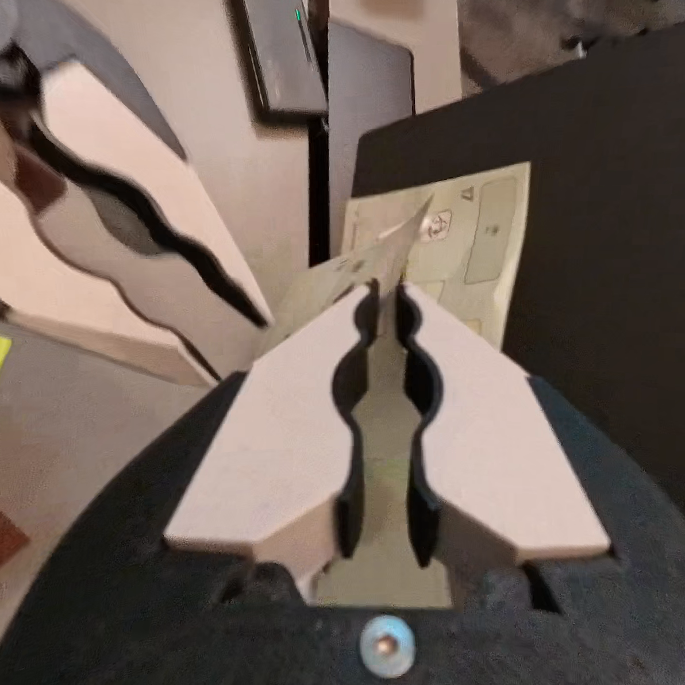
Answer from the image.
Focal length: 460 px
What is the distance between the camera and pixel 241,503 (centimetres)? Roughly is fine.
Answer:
7 cm
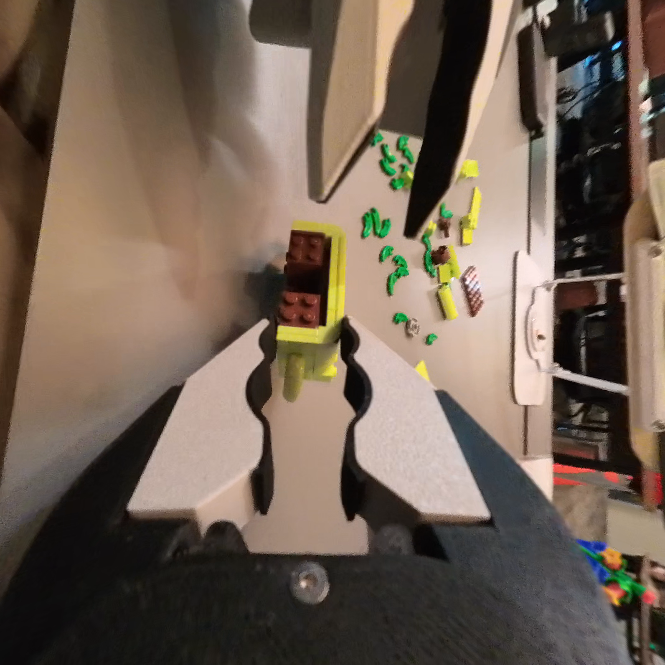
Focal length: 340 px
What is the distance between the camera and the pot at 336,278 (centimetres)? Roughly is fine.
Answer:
15 cm
